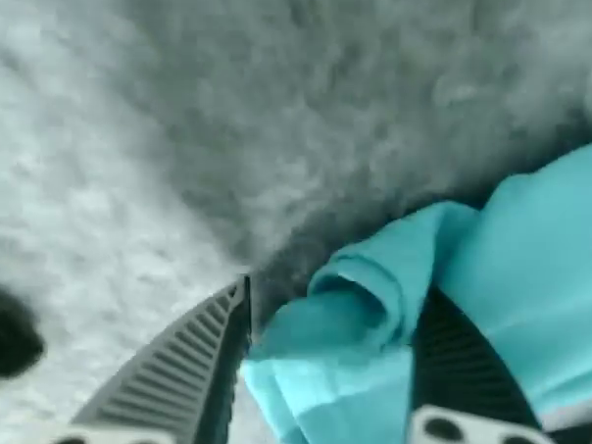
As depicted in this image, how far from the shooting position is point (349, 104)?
0.340 feet

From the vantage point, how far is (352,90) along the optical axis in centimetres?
10.2

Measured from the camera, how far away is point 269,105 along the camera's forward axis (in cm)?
10.0

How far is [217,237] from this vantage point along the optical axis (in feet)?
0.404

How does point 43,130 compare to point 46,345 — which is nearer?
point 43,130

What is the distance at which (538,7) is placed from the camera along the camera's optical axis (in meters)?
0.096

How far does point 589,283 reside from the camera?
124mm

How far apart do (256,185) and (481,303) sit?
68 mm

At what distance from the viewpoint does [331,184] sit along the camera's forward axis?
11.7 centimetres

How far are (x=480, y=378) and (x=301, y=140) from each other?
6.4 cm

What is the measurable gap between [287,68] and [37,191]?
0.065 m

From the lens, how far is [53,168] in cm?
10.1

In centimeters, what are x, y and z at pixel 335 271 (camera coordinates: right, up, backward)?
(1.0, -1.3, -11.8)

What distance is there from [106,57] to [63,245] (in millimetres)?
53

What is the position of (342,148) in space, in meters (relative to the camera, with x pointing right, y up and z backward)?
(0.012, 0.018, -0.111)

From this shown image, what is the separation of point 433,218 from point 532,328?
41mm

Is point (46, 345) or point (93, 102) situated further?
point (46, 345)

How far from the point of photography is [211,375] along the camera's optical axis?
93mm

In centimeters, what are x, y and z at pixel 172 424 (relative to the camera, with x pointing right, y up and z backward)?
(-2.2, -3.7, -8.1)

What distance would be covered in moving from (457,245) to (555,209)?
0.025 metres
